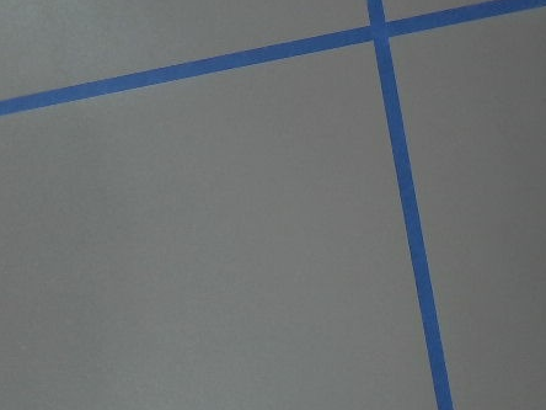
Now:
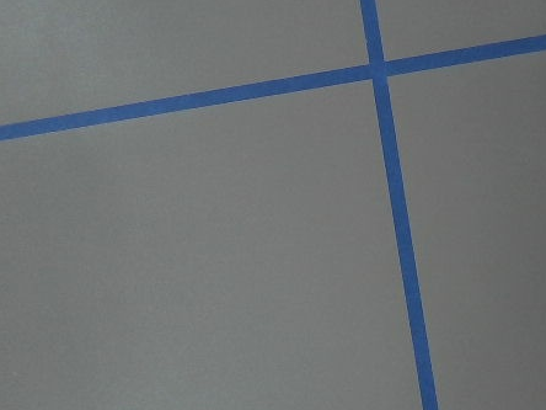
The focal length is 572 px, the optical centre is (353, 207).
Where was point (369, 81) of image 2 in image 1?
[370, 43]
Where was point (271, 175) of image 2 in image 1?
[273, 142]
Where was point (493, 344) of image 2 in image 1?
[503, 307]
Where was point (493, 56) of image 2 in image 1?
[497, 12]
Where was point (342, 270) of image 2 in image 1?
[347, 236]
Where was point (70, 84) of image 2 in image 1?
[69, 55]
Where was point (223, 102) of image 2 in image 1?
[223, 69]
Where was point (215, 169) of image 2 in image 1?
[217, 137]
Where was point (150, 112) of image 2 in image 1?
[150, 81]
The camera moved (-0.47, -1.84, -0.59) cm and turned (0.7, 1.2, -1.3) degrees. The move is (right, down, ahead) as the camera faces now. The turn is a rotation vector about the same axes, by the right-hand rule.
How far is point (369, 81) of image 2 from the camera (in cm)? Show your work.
Same point in image 1: (370, 43)
Lens distortion: small
With the camera's turn undone = (370, 43) rotated by (-0.7, -1.2, 1.3) degrees = (362, 51)
Disparity in y = 51 - 81 = -30 px
Pixels from centre = 51 - 207 = -156 px
Depth = (focal length * move down - pixels from centre * move ahead) / disparity = (572 * (-1.84) - (-156) * (-0.59)) / (-30) = (-1052.48 - 92.04) / (-30) = -1144.52 / (-30) = 38.2 cm
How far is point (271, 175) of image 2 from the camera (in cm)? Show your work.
Same point in image 1: (273, 142)
Lens distortion: small
With the camera's turn undone = (273, 142) rotated by (-0.7, -1.2, 1.3) degrees = (262, 147)
Disparity in y = 147 - 175 = -28 px
Pixels from centre = 147 - 207 = -60 px
Depth = (focal length * move down - pixels from centre * move ahead) / disparity = (572 * (-1.84) - (-60) * (-0.59)) / (-28) = (-1052.48 - 35.4) / (-28) = -1087.88 / (-28) = 38.9 cm
